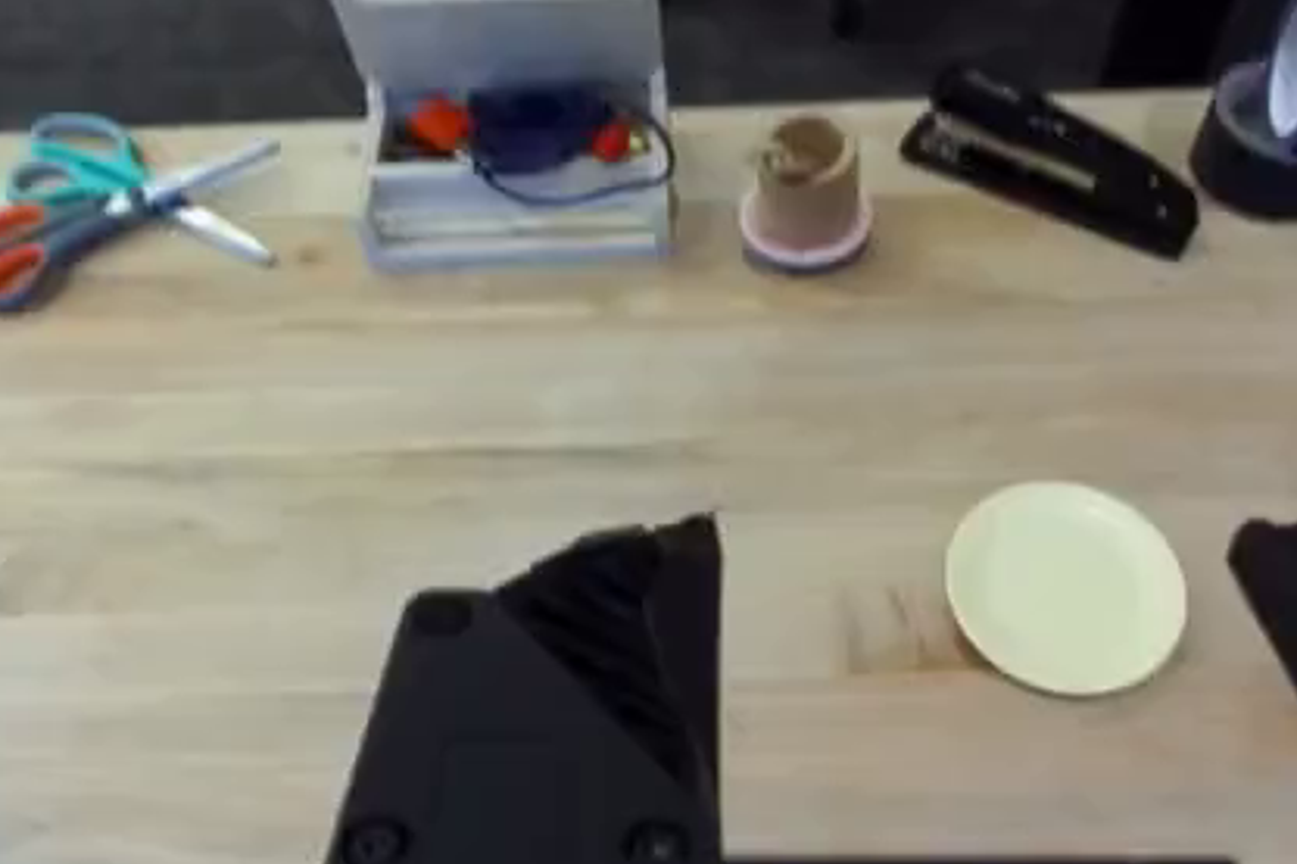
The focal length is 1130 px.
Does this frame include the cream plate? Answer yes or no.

Yes.

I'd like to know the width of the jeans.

I'd need a view that shows the jeans, and this one doesn't.

